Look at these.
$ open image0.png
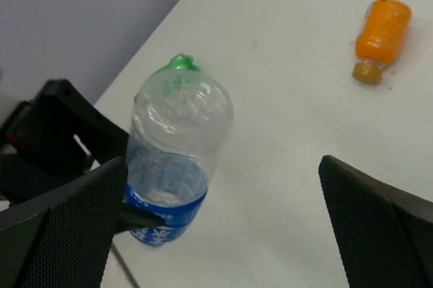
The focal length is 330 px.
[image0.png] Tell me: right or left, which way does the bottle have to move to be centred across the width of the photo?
Left

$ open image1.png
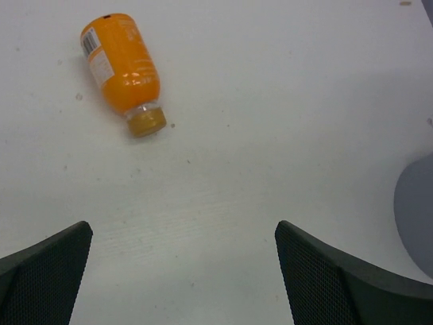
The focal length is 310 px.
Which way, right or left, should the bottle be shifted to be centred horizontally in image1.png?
Right

